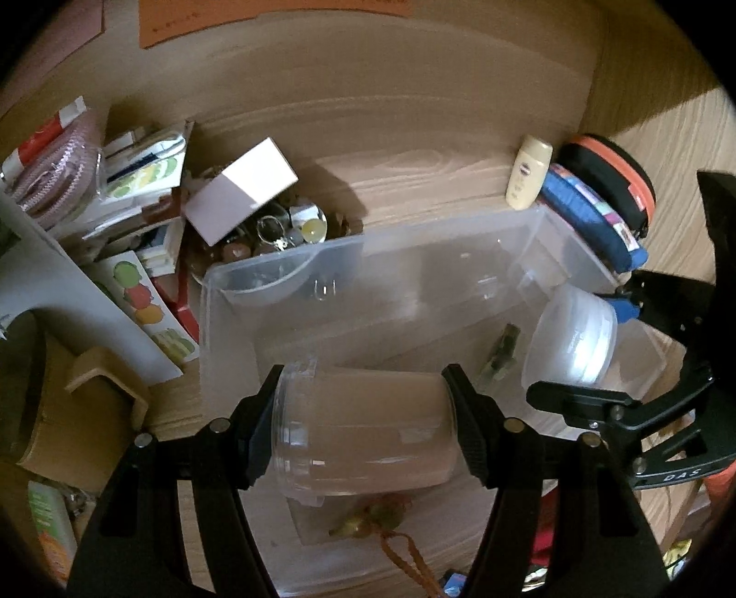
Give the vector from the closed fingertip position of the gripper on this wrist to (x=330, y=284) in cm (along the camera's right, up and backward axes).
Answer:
(-2.3, 4.4, -4.4)

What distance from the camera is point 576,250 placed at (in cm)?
17.1

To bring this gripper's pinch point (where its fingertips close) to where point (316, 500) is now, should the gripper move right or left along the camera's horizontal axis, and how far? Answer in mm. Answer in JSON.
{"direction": "left", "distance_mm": 18}

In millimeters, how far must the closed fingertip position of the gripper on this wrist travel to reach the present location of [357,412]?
43

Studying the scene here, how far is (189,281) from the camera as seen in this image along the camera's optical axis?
15.8 cm

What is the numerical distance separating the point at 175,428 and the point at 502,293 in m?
0.281

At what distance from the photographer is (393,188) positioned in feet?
0.863

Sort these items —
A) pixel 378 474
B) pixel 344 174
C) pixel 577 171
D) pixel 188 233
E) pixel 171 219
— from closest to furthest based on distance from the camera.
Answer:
1. pixel 378 474
2. pixel 171 219
3. pixel 188 233
4. pixel 344 174
5. pixel 577 171

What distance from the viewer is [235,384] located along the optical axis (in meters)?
0.126

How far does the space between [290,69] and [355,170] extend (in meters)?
0.108

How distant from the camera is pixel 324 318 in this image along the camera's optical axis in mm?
197

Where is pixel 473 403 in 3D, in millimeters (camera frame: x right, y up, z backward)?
(35, -34, -84)

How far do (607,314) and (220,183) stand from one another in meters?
0.227

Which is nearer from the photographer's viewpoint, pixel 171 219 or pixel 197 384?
pixel 171 219

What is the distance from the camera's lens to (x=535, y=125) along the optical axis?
0.257m

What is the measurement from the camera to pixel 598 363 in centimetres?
10.0

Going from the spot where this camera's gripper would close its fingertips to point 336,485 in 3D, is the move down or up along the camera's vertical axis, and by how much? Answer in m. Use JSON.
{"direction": "down", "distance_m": 0.029}

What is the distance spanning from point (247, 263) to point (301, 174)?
0.338 feet

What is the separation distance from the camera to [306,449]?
81mm

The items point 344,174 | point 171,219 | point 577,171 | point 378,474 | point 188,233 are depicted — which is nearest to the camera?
point 378,474

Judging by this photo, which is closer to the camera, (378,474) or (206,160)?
(378,474)

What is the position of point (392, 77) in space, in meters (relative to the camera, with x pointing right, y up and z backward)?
(0.020, 0.177, -0.174)

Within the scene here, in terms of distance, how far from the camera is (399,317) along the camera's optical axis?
21.2 cm

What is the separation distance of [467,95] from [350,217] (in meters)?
0.171

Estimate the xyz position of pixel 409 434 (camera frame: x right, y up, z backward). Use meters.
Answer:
(0.014, -0.045, -0.085)

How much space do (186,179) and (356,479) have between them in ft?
0.622

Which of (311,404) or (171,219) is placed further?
(171,219)
